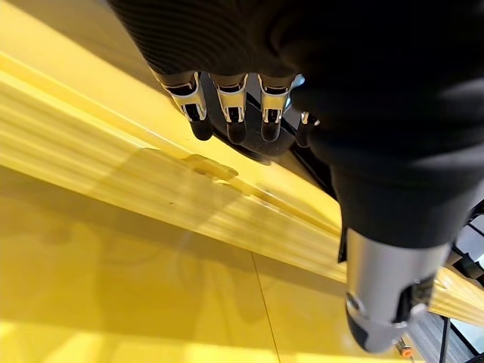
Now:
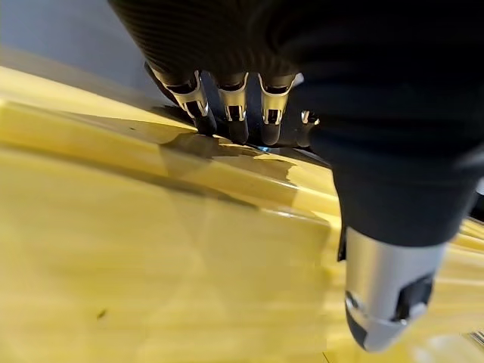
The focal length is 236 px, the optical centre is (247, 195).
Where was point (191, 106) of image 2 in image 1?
on the gripper
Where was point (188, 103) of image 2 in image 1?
on the gripper
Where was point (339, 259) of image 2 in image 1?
on the gripper
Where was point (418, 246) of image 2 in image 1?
on the gripper
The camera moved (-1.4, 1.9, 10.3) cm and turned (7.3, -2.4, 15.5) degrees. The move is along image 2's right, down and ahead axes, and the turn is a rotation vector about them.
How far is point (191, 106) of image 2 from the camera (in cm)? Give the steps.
In image 1: it moves with the camera, so can't triangulate
Depth: about 14.1 cm
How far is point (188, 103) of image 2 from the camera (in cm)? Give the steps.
In image 1: it moves with the camera, so can't triangulate
Depth: about 13.8 cm
